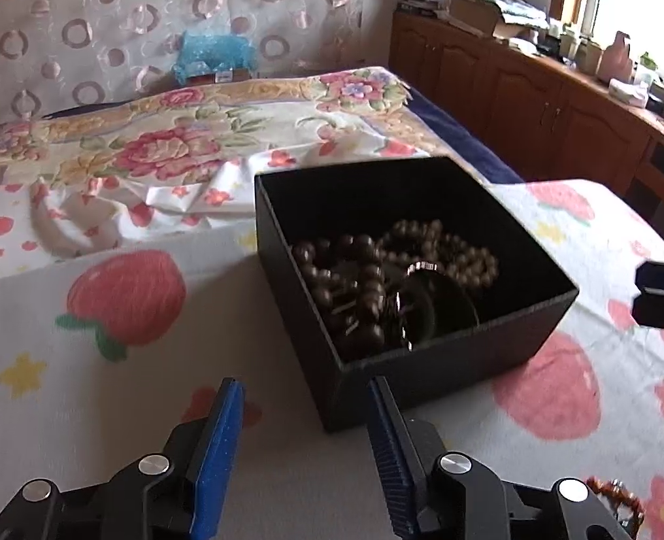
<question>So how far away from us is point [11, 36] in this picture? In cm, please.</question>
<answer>113.0 cm</answer>
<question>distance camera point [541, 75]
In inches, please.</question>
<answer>48.0 in</answer>
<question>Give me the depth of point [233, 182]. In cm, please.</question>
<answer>77.4 cm</answer>
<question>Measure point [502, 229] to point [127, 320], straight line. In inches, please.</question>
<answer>8.5 in</answer>
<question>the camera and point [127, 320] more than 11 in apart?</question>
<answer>no</answer>
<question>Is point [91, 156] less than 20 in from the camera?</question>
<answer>no</answer>
